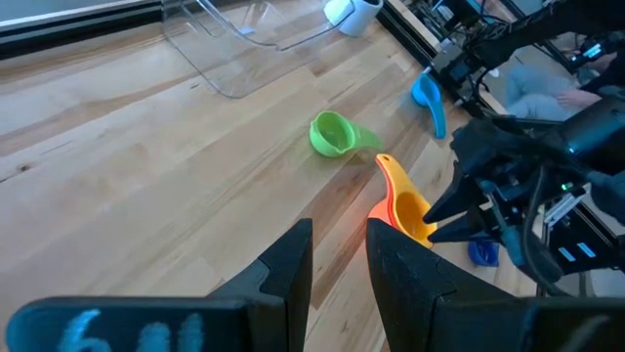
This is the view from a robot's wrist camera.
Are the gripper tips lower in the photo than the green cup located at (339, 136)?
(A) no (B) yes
B
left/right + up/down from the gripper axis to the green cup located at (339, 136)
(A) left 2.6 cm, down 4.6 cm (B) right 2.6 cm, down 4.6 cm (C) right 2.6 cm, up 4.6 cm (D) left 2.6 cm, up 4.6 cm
B
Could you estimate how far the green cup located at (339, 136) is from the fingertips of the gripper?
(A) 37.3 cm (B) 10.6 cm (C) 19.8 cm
A
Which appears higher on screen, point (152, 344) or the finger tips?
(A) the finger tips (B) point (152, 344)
A
